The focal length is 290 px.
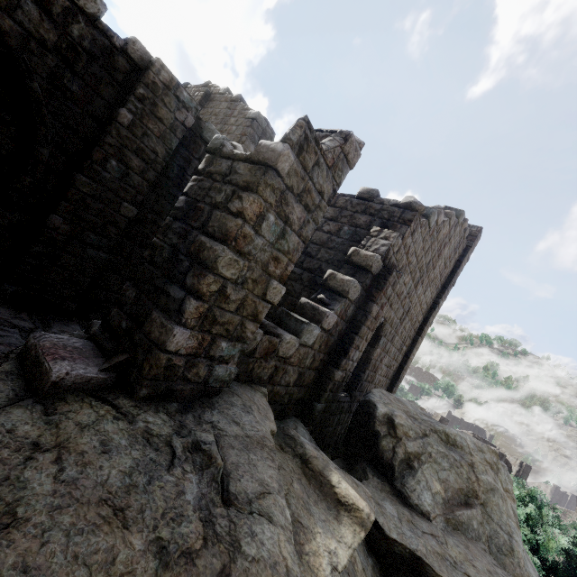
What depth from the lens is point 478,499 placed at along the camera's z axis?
25.1 feet

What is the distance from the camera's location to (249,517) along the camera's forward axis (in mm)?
2283

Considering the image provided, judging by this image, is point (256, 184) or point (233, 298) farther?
point (233, 298)

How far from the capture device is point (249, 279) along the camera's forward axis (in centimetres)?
359

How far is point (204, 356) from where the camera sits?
11.6ft

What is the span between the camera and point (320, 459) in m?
4.43

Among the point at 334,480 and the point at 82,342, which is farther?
the point at 334,480

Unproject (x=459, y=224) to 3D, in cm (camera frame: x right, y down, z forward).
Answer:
(770, -286, 1300)

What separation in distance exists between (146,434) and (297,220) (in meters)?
2.92

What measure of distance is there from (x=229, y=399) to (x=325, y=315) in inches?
118

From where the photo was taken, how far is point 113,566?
160 centimetres

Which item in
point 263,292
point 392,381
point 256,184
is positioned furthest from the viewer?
point 392,381

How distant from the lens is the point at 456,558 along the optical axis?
5469 mm

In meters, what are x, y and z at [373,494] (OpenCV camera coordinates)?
(1.71, 4.14, 5.80)

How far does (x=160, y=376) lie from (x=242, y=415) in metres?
1.29

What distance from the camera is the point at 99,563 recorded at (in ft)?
5.20

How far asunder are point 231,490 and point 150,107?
7.45m

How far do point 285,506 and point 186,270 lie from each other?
8.46ft

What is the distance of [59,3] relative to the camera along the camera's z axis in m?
5.10

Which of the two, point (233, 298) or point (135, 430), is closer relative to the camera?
point (135, 430)

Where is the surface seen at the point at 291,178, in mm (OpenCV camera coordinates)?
(38, -1319, 3473)

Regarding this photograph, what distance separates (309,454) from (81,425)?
10.5 ft

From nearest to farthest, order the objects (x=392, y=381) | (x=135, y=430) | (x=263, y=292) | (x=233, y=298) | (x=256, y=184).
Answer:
1. (x=135, y=430)
2. (x=256, y=184)
3. (x=233, y=298)
4. (x=263, y=292)
5. (x=392, y=381)
